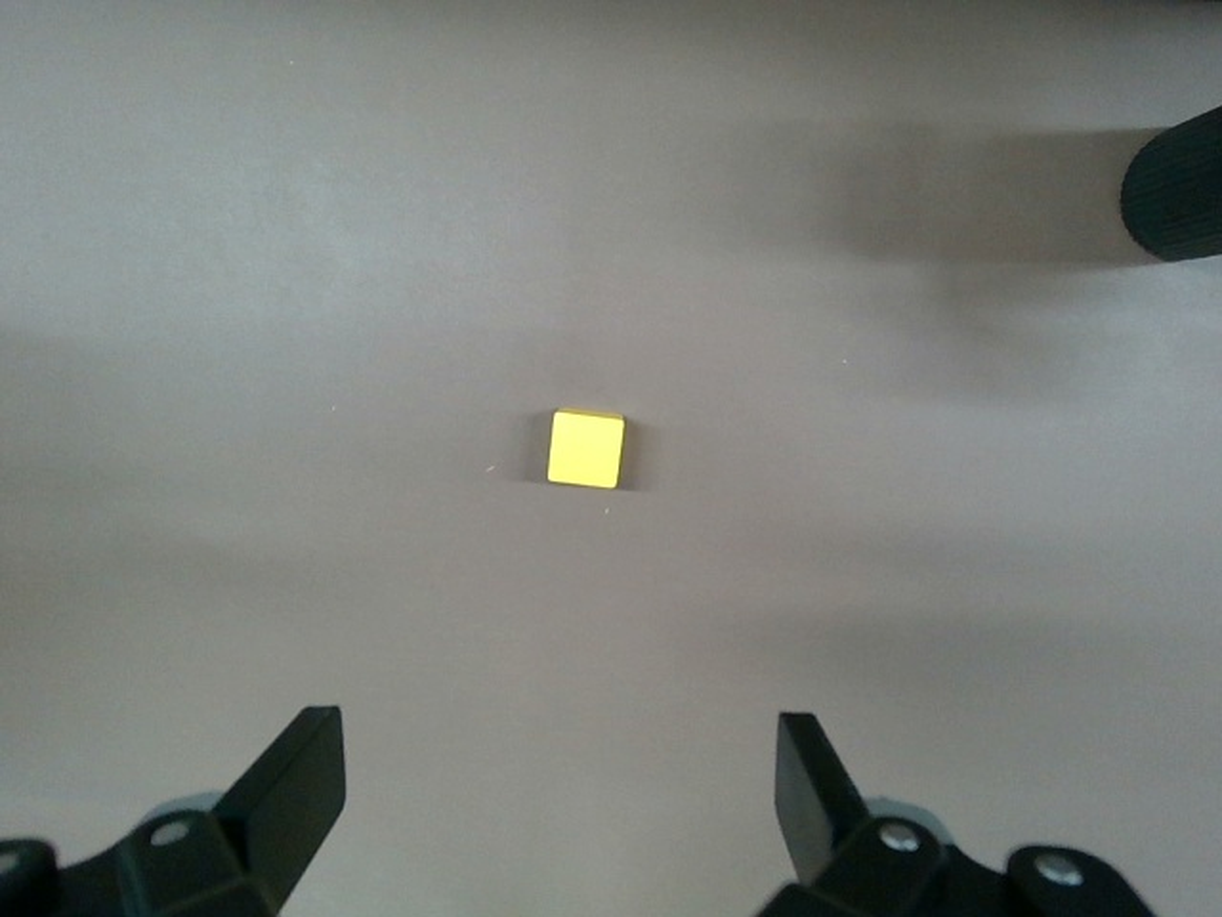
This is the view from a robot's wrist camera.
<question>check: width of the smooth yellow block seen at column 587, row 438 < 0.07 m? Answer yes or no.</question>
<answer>yes</answer>
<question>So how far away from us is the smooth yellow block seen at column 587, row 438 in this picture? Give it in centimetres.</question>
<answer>52.4 cm</answer>
